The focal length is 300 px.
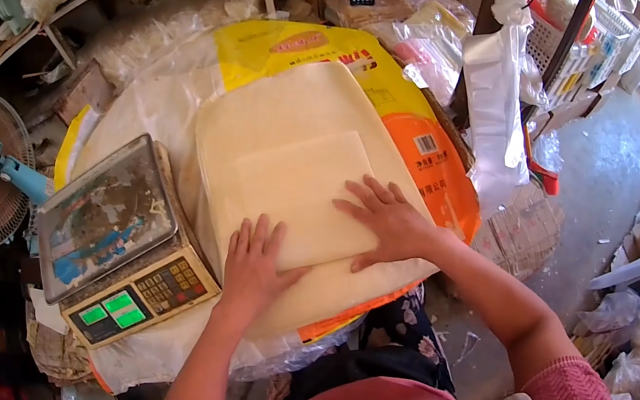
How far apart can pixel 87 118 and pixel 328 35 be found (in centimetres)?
74.6

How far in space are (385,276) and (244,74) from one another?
556mm

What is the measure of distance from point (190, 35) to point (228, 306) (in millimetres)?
799

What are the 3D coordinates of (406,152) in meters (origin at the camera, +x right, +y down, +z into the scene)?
(0.165, -0.089, 0.542)

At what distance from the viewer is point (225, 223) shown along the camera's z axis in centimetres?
47.2

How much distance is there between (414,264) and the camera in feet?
1.394

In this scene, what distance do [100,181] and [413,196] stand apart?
22.57 inches

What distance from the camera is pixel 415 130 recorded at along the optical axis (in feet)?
1.824

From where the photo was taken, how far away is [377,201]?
16.93 inches

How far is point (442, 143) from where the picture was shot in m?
0.554

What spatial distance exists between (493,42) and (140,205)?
24.09 inches

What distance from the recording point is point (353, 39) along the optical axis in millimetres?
701

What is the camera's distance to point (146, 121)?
626 millimetres

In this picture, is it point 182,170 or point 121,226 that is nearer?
point 121,226

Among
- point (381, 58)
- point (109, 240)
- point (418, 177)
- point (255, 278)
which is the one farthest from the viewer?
point (381, 58)

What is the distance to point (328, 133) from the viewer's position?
50.1 centimetres

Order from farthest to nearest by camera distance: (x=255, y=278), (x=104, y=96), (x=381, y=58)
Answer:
1. (x=104, y=96)
2. (x=381, y=58)
3. (x=255, y=278)

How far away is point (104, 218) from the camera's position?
16.83 inches

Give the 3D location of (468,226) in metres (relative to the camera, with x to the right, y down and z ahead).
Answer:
(0.283, 0.054, 0.515)

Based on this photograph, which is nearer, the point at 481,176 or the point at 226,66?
the point at 481,176

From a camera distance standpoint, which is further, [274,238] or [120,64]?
[120,64]

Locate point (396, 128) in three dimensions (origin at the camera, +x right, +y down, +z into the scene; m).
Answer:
(0.151, -0.141, 0.559)

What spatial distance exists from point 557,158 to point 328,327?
1472 mm
